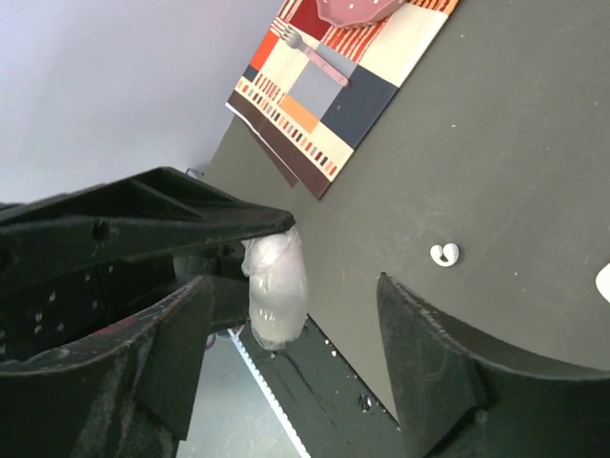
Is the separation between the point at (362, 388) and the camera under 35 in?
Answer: Yes.
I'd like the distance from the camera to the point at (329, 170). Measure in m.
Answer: Approximately 0.508 m.
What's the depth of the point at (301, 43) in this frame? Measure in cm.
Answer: Approximately 59.5 cm.
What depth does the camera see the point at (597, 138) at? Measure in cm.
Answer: Approximately 31.4 cm.
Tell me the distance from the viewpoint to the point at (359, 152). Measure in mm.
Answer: Approximately 483 mm.
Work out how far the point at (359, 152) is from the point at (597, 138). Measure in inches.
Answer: Approximately 9.7 in.
